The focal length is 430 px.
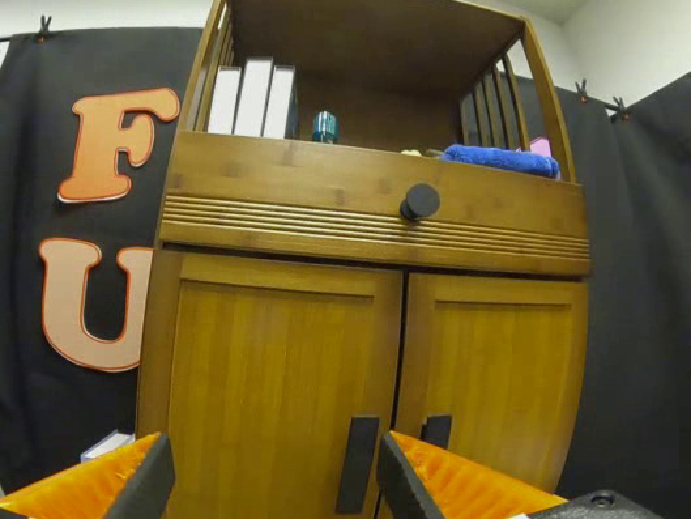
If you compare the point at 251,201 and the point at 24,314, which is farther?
the point at 24,314

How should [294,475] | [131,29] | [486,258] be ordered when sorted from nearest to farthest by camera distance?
[294,475] < [486,258] < [131,29]

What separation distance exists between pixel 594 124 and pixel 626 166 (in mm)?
190

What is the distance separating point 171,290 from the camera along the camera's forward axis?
1.347 feet

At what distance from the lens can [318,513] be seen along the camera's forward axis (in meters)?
0.405

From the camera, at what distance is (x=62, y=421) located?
75.5 centimetres

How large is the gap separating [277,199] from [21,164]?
0.803 meters

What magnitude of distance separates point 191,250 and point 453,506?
1.291 feet

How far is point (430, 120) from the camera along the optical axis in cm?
95.8

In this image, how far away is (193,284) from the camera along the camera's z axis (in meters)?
0.418

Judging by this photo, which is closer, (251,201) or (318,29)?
(251,201)

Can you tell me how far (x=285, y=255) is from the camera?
0.447 m

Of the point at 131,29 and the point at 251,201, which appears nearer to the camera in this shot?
the point at 251,201

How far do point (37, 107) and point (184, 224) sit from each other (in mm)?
811

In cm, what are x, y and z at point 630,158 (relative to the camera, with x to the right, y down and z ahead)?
(99.3, -35.9, 115.3)

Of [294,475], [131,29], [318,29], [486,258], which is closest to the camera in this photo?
[294,475]

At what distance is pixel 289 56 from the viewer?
0.830 meters

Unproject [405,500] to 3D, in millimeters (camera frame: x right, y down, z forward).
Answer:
(23, 90, 116)

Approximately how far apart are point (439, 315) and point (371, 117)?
25.15 inches

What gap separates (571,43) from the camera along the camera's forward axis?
1.991m

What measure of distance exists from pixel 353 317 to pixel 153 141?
687mm

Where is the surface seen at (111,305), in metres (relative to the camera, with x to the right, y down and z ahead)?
(-0.482, 0.116, 0.769)

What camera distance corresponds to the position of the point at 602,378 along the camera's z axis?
101.6cm
